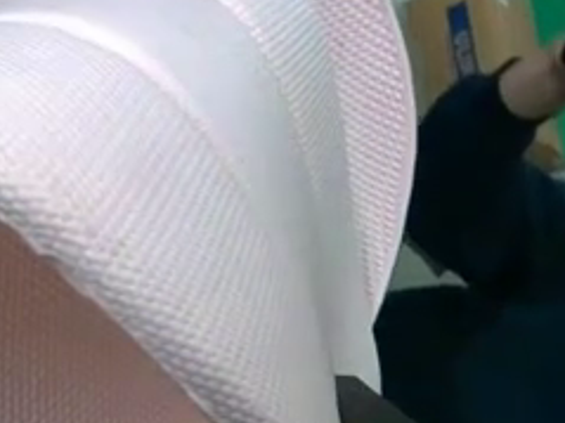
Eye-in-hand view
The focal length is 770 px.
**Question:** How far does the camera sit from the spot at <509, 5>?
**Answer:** The spot at <509, 5> sits about 328.6cm away.

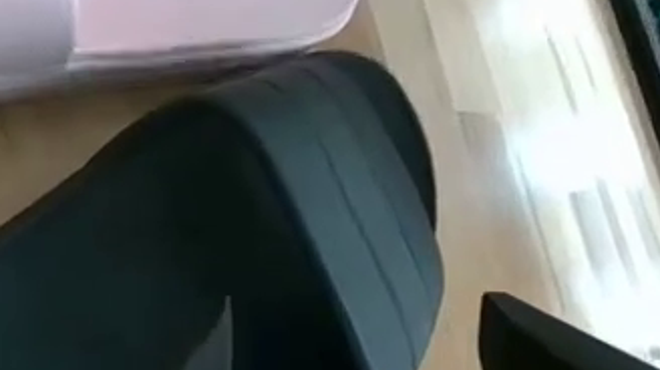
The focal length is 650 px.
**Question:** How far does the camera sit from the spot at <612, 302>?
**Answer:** The spot at <612, 302> sits about 37.6cm away.

